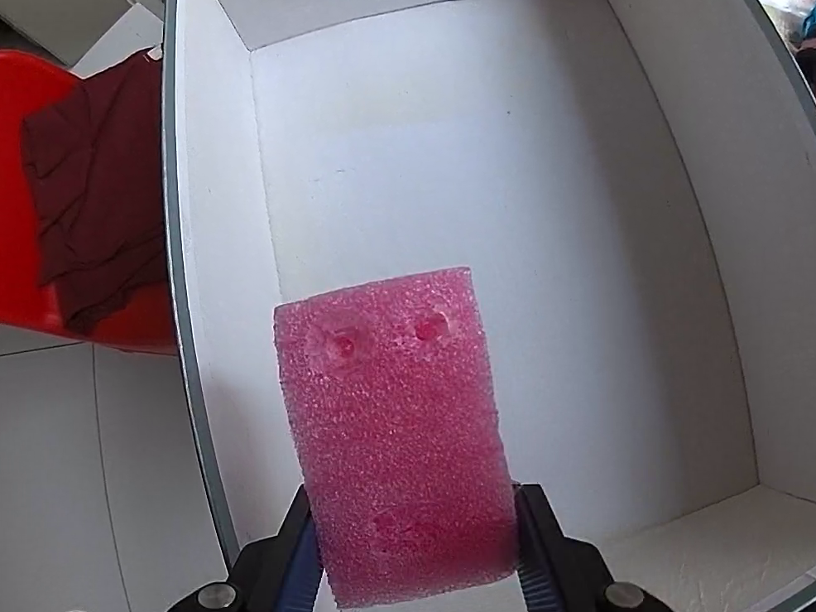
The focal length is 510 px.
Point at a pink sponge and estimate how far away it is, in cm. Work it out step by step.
Pixel: (382, 364)
Edges: (367, 284), (432, 594)
Size in the image = √((432 - 367)² + (594 - 284)²) = 317 px
Physical size ≈ 6.8 cm
Depth = focal length · physical size / size in the image = 510 · 6.8 / 317 = 10.9 cm
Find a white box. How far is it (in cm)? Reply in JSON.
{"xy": [506, 65], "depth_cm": 21.5}
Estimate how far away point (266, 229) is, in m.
0.215
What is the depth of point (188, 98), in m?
0.136
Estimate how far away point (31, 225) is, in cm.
46.0
